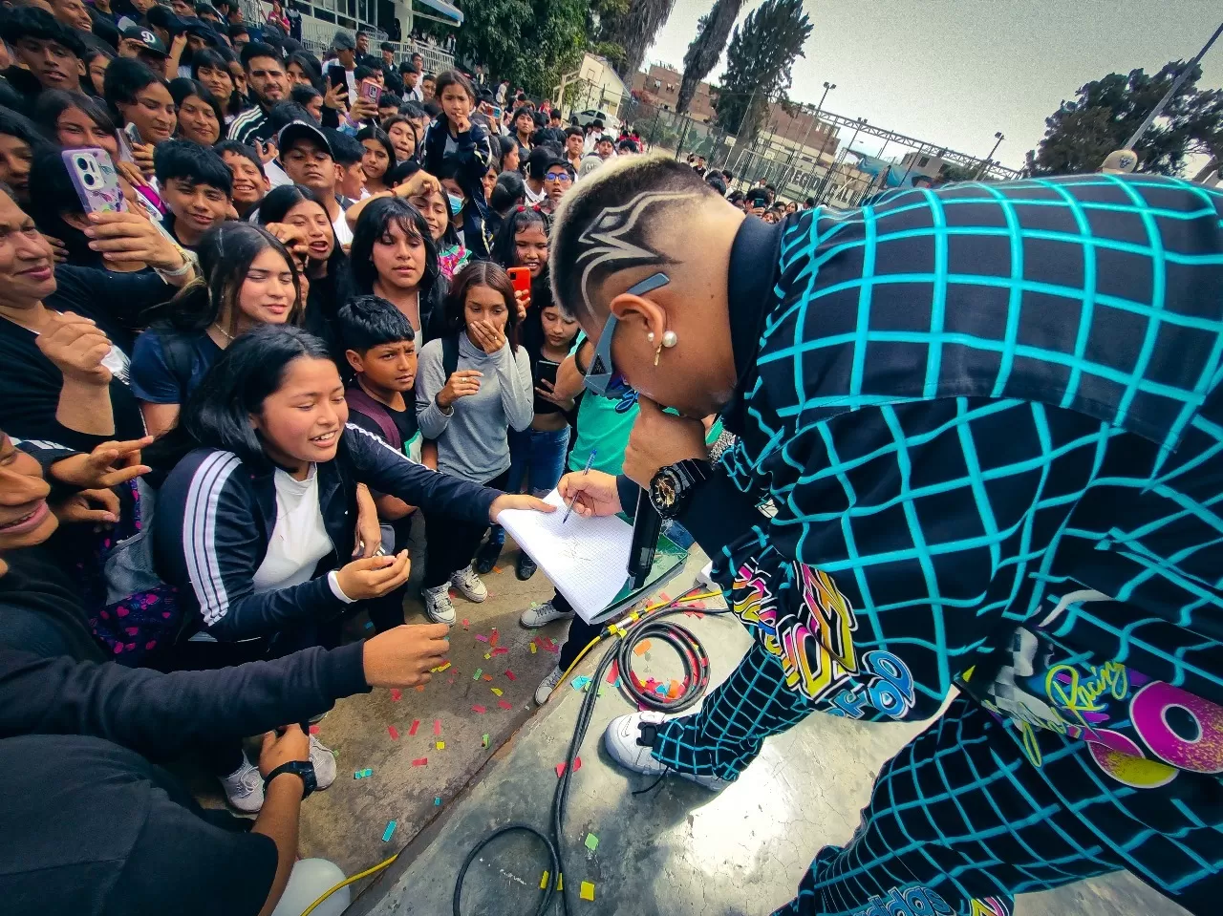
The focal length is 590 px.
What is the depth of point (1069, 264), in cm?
53.1
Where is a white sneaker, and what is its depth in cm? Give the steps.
Position in the image: (640, 745)
Endpoints: (608, 724), (720, 790)
Size in the image = sqrt((720 - 608)^2 + (790 - 724)^2) = 130 px
True size: about 24.1 cm
Distance = focal length * true size / size in the image = 590 * 24.1 / 130 = 109.4 cm
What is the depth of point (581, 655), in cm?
125.4
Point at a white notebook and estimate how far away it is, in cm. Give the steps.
Position in the image: (575, 553)
Endpoints: (506, 509), (621, 587)
Size in the image = sqrt((621 - 506)^2 + (587 - 509)^2) = 139 px
True size: about 24.6 cm
Distance = focal length * true size / size in the image = 590 * 24.6 / 139 = 104.4 cm
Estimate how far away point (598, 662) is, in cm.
127.4
